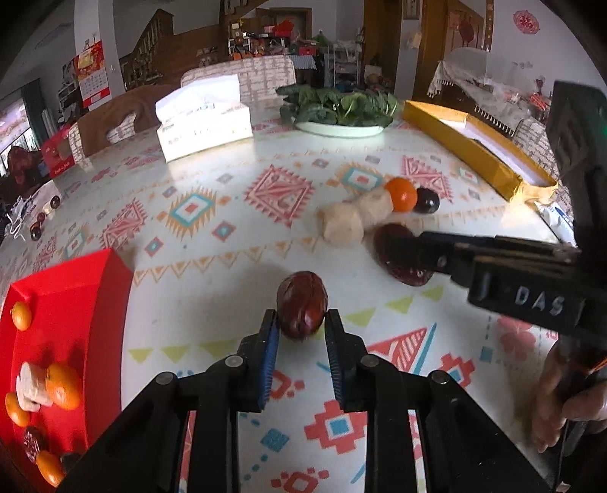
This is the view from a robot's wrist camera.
**Would a depth camera at this viewpoint give the small shiny black fruit at pixel (x=428, y=202) a lesser depth reading than the wrinkly dark brown fruit at pixel (x=302, y=300)?**
no

**Suppose two grippers wait at opposite side edges of the image. Which one, left or right, has the shorter reach to the tissue box at pixel (x=211, y=125)?**
left

**Is the small shiny black fruit at pixel (x=428, y=202)'s center x pixel coordinate less than the wrinkly dark brown fruit at pixel (x=302, y=300)'s?**
no

**At a constant speed, which of the wrinkly dark brown fruit at pixel (x=302, y=300) or the small shiny black fruit at pixel (x=428, y=202) would the camera reach sooner if heading straight for it?**
the wrinkly dark brown fruit

**If the image is read out row by row starting from the top, is the small shiny black fruit at pixel (x=428, y=202) reached before the wrinkly dark brown fruit at pixel (x=302, y=300)?**
yes

**Starting at the middle of the photo, does the path to the small shiny black fruit at pixel (x=428, y=202) head away from or towards the right border?**
towards

